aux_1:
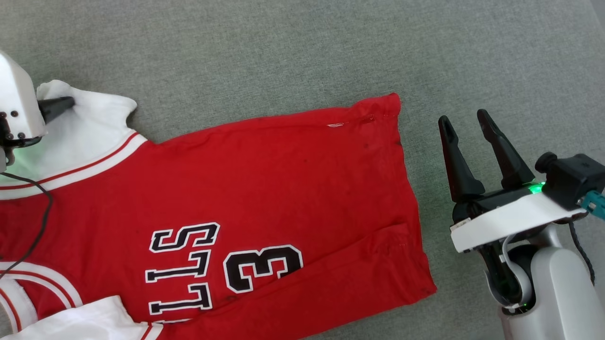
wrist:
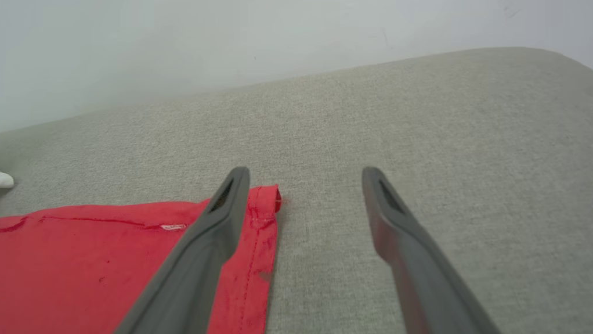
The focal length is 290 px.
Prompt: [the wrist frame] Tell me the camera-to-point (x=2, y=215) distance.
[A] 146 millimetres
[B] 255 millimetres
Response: B

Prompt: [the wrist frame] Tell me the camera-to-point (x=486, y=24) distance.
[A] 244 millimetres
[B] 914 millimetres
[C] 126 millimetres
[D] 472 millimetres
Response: D

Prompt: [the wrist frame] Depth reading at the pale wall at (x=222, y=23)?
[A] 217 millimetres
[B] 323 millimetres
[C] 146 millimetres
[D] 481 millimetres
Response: D

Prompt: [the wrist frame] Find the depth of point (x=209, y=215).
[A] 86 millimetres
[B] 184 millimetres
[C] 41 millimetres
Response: A

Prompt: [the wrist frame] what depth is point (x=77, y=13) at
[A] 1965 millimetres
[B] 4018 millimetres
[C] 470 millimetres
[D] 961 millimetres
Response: C

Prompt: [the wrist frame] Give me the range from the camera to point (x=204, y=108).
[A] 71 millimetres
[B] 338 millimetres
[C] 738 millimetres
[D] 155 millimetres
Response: B

